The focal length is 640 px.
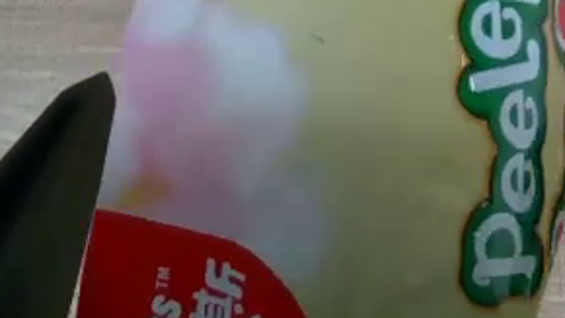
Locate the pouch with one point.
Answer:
(353, 223)

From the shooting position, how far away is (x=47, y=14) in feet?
0.88

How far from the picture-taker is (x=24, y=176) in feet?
0.30

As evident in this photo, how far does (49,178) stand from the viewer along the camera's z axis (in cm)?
9.2

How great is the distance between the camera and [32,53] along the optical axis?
0.869ft

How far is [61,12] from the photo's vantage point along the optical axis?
266mm
